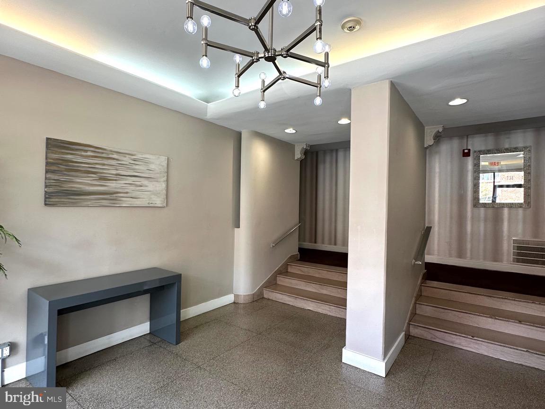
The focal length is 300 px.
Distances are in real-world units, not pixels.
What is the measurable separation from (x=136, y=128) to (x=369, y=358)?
10.8 feet

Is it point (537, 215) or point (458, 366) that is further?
point (537, 215)

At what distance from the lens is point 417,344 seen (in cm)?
323

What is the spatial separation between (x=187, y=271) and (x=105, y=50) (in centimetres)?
258

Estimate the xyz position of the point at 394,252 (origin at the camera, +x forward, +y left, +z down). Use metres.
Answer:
(2.83, -1.17, 0.46)

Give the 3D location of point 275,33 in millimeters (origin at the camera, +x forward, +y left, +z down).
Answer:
(2418, -25, -1396)

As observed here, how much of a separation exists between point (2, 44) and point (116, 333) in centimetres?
273

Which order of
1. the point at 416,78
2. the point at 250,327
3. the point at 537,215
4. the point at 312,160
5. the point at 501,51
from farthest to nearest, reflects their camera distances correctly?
the point at 312,160 > the point at 537,215 > the point at 250,327 > the point at 416,78 > the point at 501,51

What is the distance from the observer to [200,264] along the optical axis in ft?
13.1

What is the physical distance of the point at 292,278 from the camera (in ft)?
15.9

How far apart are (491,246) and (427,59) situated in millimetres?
4290

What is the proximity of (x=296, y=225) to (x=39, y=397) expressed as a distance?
13.4ft

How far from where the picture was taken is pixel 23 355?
2.48m

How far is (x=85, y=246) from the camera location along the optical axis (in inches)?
112

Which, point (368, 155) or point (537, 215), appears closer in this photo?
point (368, 155)

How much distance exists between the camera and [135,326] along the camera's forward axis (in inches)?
129

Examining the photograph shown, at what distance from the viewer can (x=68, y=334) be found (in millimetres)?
2744

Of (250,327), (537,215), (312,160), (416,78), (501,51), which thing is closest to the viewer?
(501,51)

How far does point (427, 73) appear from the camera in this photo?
242 cm

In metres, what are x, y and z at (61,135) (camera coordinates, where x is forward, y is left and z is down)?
(2.68, 1.91, -0.62)

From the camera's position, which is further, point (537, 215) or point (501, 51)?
point (537, 215)

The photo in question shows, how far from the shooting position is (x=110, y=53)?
282 cm

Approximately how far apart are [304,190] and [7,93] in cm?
579
